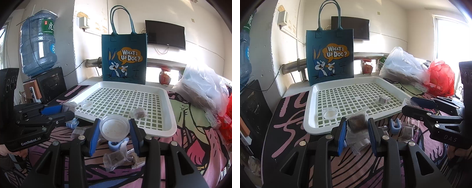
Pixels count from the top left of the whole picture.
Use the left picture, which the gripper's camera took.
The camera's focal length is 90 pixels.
Estimate how far from the lens the point at <106, 126> is.
Roughly 0.117 metres.

What is the depth value of the point at <85, 151>?
0.063 metres.

Taking 0.07 metres as the threshold, is the dish at <115, 127> beyond it from the camera?
yes

